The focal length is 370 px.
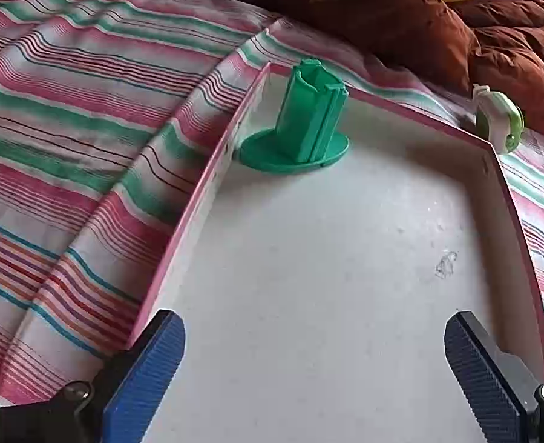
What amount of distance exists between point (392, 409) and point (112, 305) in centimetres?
13.3

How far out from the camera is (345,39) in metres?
0.38

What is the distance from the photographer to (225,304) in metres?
0.16

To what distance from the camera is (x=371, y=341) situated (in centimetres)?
16.6

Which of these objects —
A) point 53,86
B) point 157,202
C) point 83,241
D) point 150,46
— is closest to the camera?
point 83,241

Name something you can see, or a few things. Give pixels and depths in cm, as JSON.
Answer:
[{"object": "green stand", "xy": [301, 120], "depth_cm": 20.4}]

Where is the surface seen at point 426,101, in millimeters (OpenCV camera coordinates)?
(147, -115, 321)

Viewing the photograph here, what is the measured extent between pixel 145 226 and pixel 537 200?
1.115 ft

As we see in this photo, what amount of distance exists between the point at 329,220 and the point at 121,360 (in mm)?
145

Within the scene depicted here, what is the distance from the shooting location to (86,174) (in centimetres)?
19.8

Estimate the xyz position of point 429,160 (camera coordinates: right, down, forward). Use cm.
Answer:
(12.1, -4.7, 26.8)

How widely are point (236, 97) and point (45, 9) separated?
0.899 ft

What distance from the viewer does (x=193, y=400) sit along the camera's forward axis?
13.5cm

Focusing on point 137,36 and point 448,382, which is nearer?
point 448,382

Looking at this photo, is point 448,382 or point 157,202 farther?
point 157,202

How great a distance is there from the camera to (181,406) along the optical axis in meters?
0.13

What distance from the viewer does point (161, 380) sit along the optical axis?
95mm

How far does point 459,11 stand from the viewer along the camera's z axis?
0.53 meters
